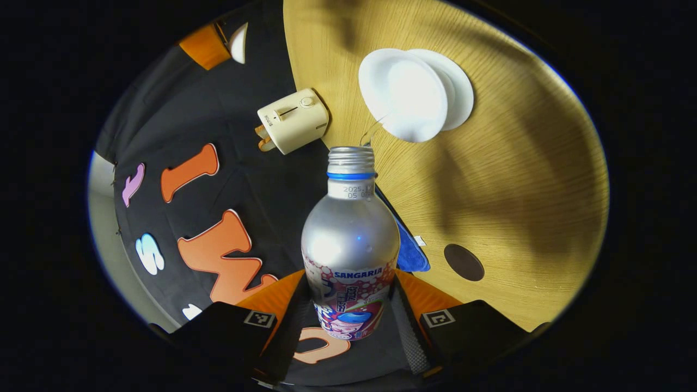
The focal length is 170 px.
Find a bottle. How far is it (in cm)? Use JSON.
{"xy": [349, 240], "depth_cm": 8.1}
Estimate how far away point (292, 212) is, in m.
0.53
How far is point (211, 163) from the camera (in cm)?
47.6
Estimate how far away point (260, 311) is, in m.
0.06
